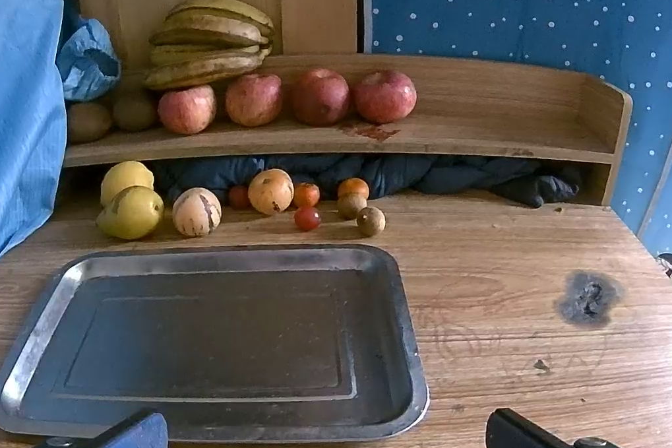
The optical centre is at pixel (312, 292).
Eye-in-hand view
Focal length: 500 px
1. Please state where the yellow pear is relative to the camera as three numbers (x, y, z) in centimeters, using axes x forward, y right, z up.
43.9, -18.2, 7.6
